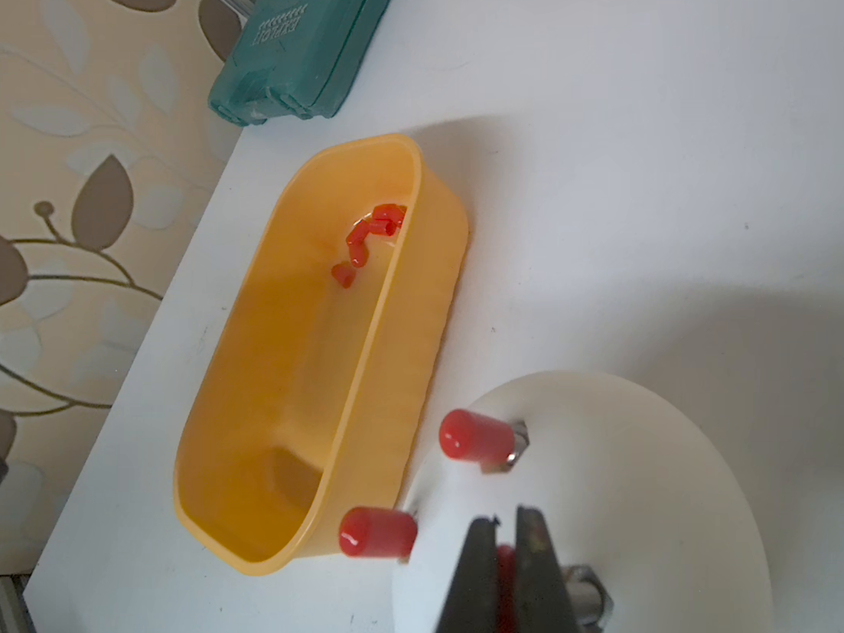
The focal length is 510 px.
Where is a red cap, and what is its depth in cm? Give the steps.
Position in the image: (375, 533)
Edges: (338, 531), (416, 534)
Span in pixels = sqrt((416 - 338)^2 + (534 - 531)^2) = 78 px
Actual span: about 2.2 cm
Depth = focal length * actual span / span in pixels = 510 * 2.2 / 78 = 14.4 cm
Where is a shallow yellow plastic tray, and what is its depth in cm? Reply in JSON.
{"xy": [304, 415], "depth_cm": 38.9}
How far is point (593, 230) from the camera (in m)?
0.30
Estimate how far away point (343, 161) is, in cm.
38.2
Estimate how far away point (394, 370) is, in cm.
29.4
